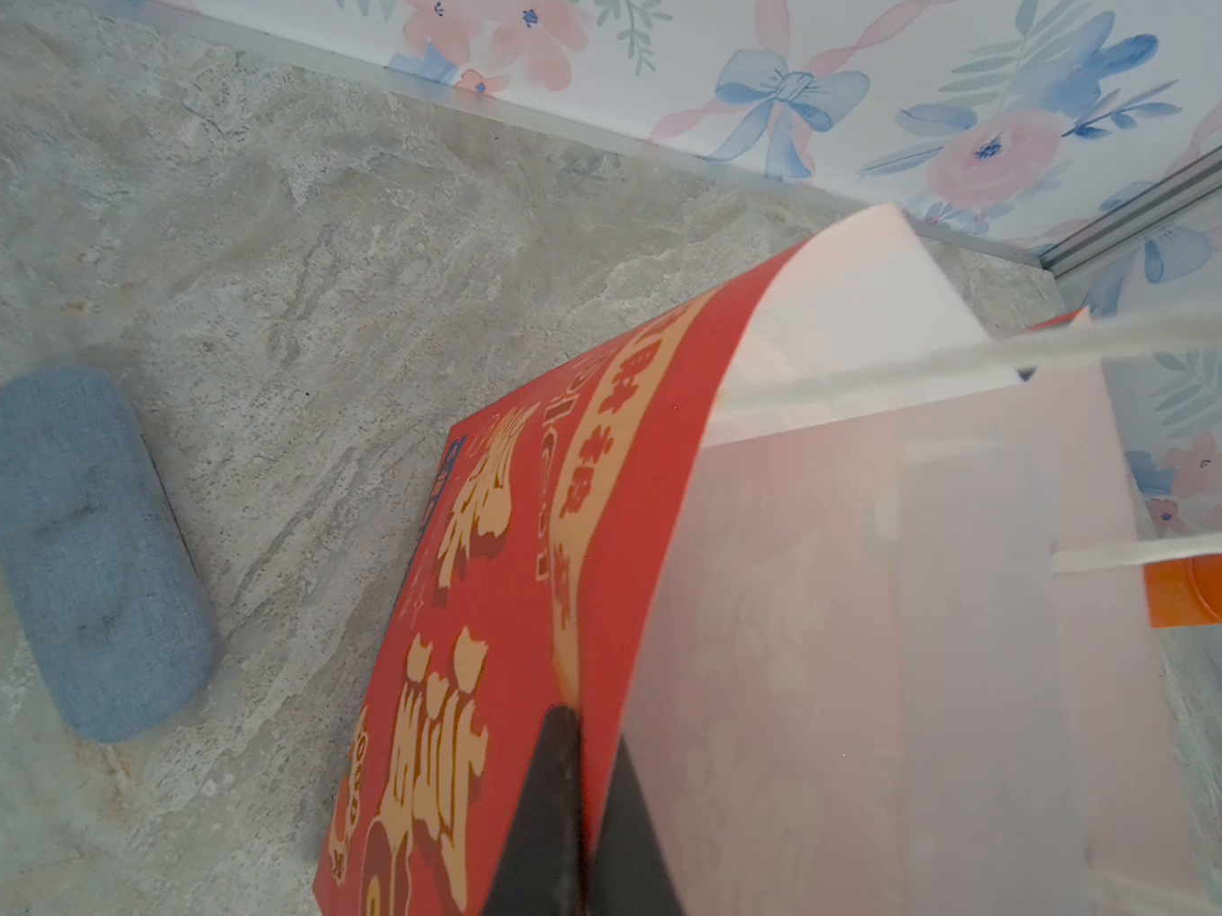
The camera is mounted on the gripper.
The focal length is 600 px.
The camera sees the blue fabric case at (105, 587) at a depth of 25.3 cm.
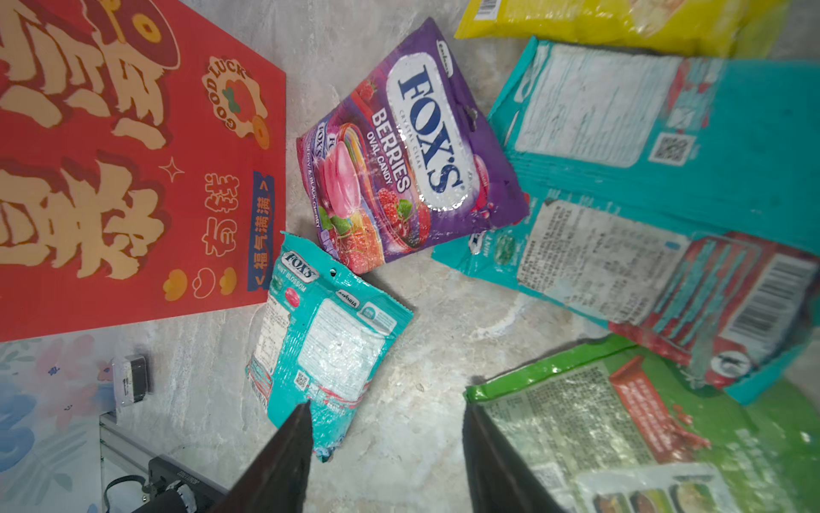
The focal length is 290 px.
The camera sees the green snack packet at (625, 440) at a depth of 15.0 cm.
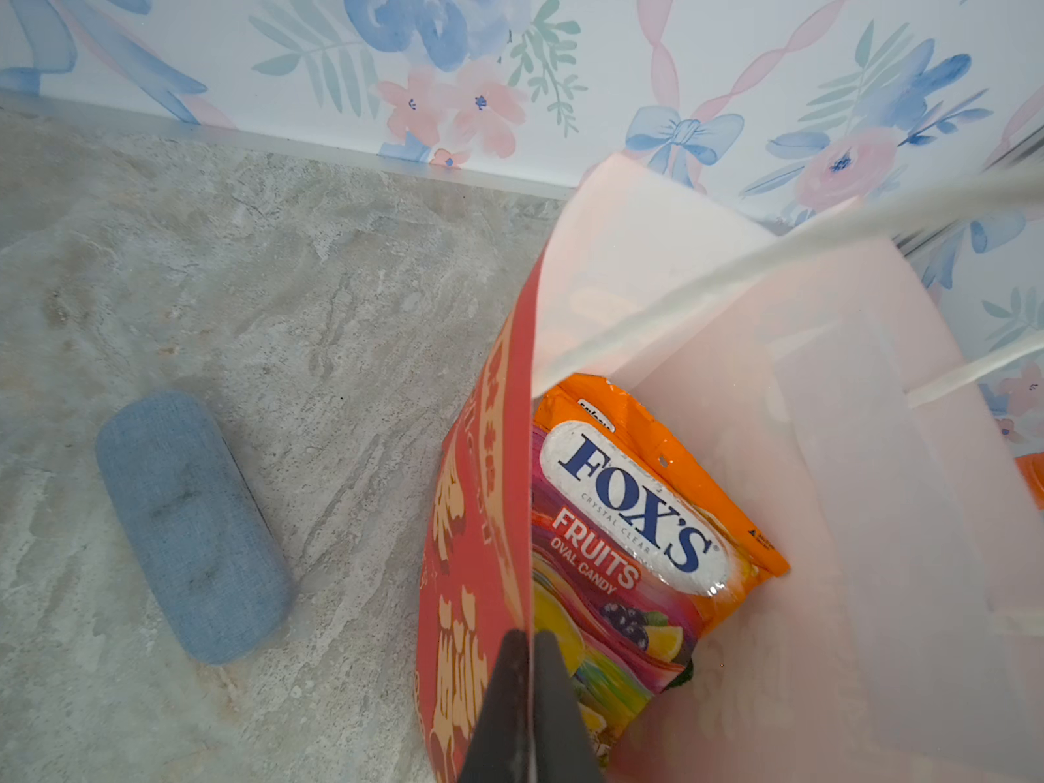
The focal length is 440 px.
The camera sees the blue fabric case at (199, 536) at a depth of 25.0 cm.
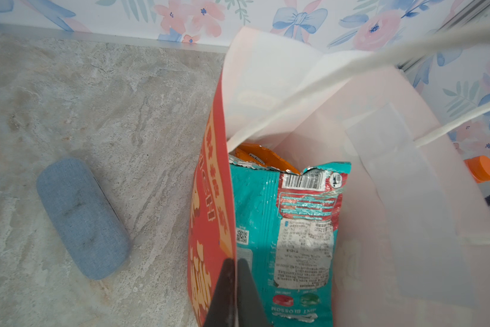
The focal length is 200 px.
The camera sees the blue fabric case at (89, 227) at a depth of 24.8 cm.
